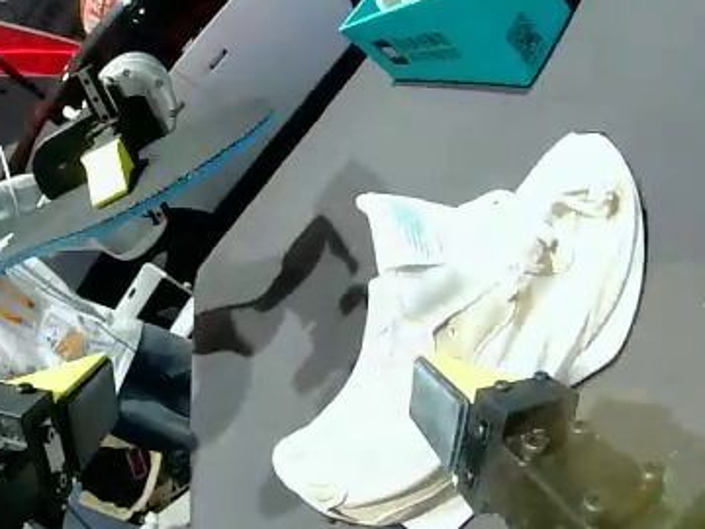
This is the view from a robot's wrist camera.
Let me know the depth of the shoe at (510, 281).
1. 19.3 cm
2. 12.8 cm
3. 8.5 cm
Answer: 1
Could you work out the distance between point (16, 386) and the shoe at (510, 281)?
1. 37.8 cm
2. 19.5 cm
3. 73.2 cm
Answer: 2
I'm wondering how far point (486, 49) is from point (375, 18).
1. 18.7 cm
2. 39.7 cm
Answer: 1
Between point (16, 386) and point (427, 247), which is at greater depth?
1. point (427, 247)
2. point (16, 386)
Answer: 1
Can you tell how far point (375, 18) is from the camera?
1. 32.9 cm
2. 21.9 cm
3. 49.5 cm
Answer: 3
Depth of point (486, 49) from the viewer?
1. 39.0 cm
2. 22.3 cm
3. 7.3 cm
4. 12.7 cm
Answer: 1
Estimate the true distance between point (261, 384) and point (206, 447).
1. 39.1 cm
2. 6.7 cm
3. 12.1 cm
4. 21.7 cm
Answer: 3
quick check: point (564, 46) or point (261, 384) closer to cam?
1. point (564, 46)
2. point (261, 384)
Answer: 1
